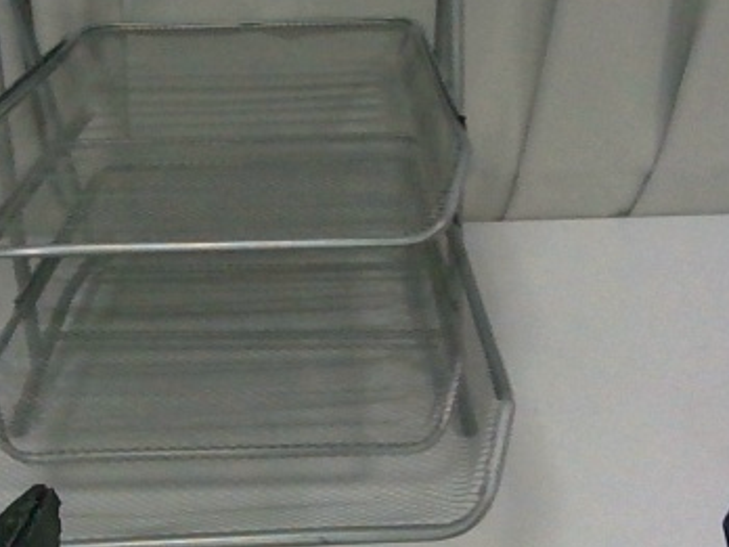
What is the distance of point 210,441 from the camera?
506 millimetres

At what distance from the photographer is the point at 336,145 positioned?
71.5cm

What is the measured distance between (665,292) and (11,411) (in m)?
0.49

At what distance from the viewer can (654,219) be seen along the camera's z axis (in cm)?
79.0

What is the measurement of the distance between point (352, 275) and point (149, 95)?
0.740 feet

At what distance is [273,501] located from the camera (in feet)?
1.50

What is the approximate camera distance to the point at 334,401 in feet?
1.78

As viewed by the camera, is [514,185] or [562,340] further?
[514,185]

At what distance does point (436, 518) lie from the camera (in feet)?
1.09

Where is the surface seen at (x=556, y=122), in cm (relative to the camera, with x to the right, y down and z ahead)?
(16.2, -12.8, 73.1)

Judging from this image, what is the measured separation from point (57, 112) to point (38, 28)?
0.16 m

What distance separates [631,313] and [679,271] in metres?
0.08

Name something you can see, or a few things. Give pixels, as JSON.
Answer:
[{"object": "rack", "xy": [218, 252]}]

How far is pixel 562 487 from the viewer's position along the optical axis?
1.586 feet

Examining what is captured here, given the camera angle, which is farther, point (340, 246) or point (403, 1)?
point (403, 1)

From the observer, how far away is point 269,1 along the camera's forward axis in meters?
0.66

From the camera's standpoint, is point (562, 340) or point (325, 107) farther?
point (325, 107)

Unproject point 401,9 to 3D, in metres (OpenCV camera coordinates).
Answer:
(0.028, -0.209, 0.671)
